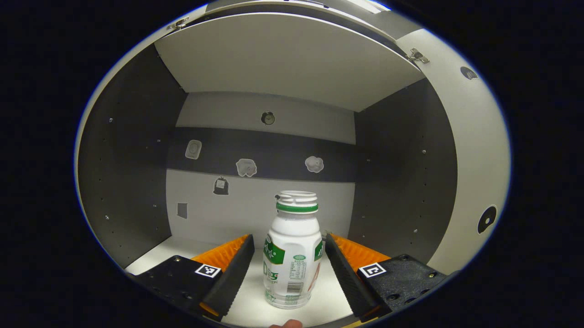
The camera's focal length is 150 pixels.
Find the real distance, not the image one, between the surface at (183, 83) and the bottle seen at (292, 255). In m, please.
The distance of the surface at (183, 83) from the bottle seen at (292, 255) is about 0.431 m.
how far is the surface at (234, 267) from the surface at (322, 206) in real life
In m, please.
Measured in 3D, the distance from the surface at (322, 206) to the surface at (234, 267) is 0.289 m.
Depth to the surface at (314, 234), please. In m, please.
Seen from the camera, the surface at (314, 234) lies at a depth of 0.112 m.
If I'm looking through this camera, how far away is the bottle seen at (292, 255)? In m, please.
From where the picture was taken, the bottle seen at (292, 255) is about 0.100 m away.
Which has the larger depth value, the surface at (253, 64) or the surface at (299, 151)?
Depth comparison of the surface at (253, 64) and the surface at (299, 151): the farther is the surface at (299, 151).
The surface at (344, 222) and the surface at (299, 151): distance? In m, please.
distance from the surface at (344, 222) to the surface at (299, 151) is roughly 0.251 m
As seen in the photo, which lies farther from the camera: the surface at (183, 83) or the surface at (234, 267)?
Of the surface at (183, 83) and the surface at (234, 267), the one sitting further away is the surface at (183, 83).
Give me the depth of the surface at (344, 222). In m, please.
The estimated depth of the surface at (344, 222) from the camera is 0.358 m.
